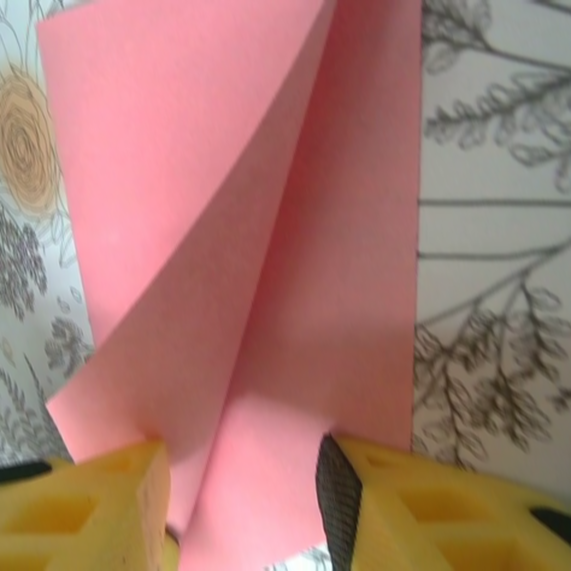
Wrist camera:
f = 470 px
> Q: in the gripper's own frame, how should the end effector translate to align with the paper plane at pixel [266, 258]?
Right by 0.3 cm; up by 3.8 cm
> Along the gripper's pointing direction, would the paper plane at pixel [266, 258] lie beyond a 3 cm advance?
No
